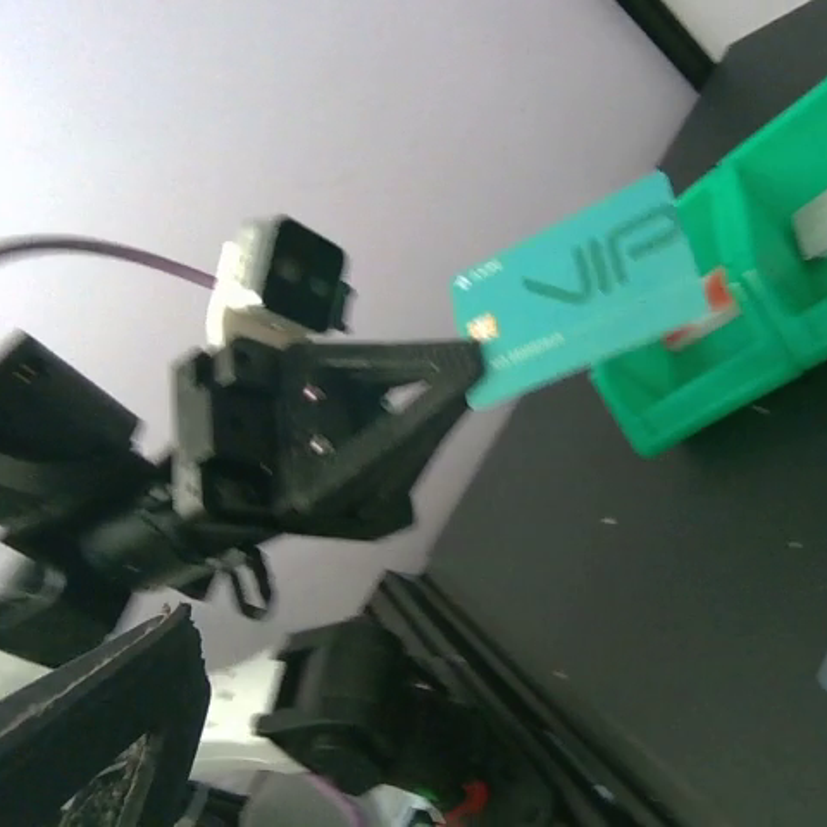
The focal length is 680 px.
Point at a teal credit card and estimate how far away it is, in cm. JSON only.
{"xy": [595, 288], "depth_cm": 21.1}
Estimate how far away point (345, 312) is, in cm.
29.4
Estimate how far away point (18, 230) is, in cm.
59.3
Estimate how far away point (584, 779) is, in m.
0.396
